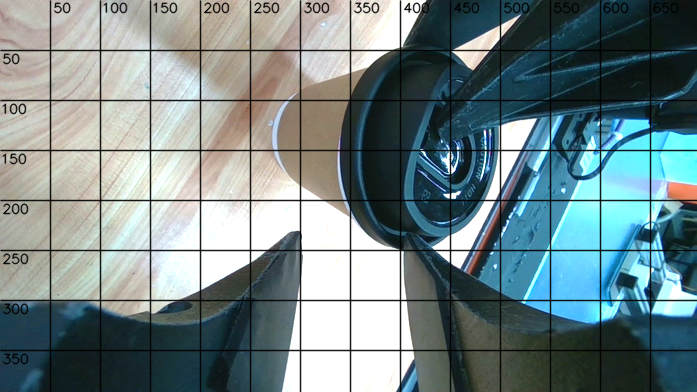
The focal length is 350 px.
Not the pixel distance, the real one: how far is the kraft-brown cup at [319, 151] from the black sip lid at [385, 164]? 36 mm
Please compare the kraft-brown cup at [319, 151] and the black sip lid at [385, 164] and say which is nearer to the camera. The black sip lid
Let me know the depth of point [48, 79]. 146 mm
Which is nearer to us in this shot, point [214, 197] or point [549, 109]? Point [549, 109]
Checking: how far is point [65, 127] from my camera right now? 152 mm
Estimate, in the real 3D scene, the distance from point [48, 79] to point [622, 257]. 889 mm
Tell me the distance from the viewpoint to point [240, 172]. 204 mm
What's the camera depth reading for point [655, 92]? 117 mm
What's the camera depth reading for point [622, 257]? 706 mm
